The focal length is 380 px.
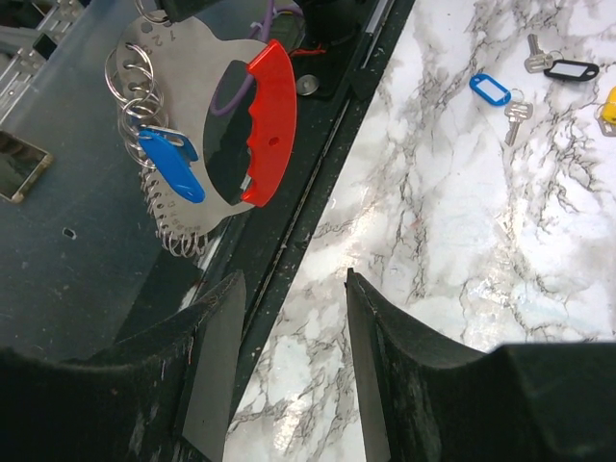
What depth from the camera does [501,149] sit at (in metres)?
0.36

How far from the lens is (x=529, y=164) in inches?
13.80

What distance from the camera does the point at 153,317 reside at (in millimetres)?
381

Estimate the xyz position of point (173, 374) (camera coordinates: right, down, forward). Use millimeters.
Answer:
(-27, 28, 73)

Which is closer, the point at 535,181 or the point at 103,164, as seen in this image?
the point at 535,181

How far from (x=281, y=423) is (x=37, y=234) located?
382mm

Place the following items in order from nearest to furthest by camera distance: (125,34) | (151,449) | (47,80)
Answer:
(151,449) → (125,34) → (47,80)

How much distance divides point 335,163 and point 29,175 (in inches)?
15.93

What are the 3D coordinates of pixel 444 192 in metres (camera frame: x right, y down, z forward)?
(0.128, -0.039, 0.360)

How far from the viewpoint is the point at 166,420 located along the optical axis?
0.07 meters

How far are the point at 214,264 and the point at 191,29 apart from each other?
0.884 feet

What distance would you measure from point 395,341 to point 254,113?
0.15 meters

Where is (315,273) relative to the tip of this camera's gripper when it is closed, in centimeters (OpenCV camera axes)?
(1.1, 1.9, 21.1)

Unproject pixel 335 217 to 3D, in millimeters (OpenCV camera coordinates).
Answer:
(25, -16, 378)

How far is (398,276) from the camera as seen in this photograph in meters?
0.34

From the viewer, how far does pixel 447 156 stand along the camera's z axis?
374mm

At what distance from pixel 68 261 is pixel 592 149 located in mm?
558

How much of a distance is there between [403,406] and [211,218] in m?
0.19

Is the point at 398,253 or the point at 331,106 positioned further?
the point at 331,106

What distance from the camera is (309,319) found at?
345mm

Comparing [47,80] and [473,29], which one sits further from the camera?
[47,80]

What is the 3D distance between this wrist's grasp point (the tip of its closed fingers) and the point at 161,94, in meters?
0.10

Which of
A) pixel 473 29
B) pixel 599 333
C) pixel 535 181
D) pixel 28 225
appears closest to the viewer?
pixel 599 333

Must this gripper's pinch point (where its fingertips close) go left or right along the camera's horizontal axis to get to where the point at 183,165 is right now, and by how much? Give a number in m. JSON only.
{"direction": "left", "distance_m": 0.054}

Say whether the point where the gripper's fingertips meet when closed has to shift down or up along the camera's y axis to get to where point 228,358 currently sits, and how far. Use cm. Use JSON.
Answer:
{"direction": "down", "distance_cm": 2.0}

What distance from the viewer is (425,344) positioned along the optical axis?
81 millimetres

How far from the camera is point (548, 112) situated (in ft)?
1.20
